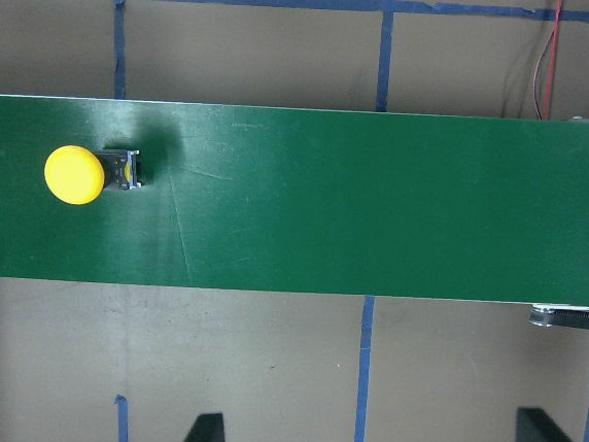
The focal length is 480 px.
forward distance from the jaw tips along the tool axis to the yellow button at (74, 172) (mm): 184
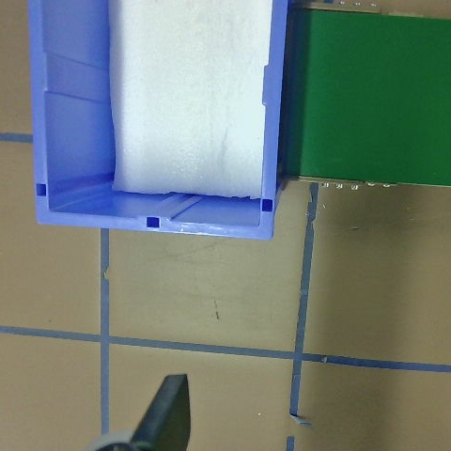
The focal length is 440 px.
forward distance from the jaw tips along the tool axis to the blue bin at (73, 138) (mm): 247
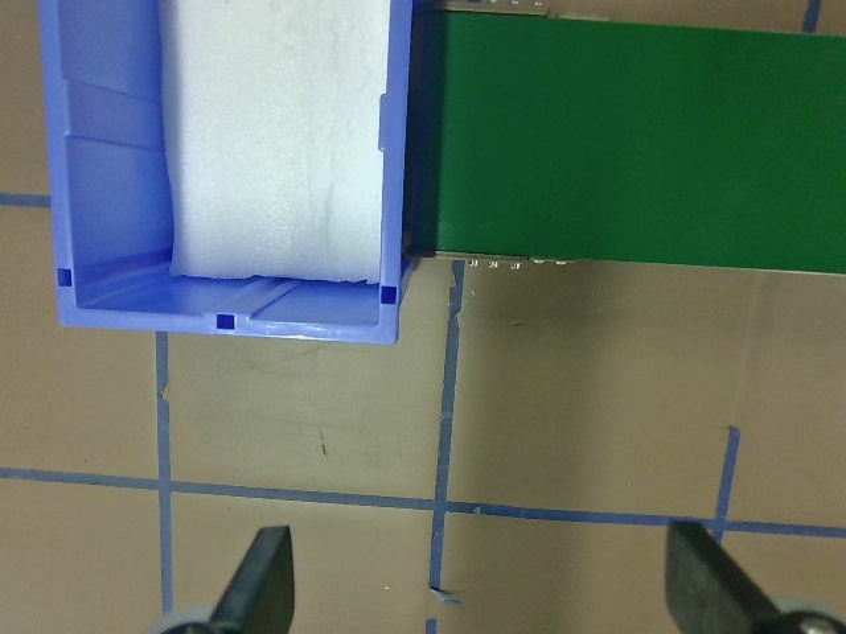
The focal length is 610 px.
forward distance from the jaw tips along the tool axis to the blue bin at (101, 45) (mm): 230
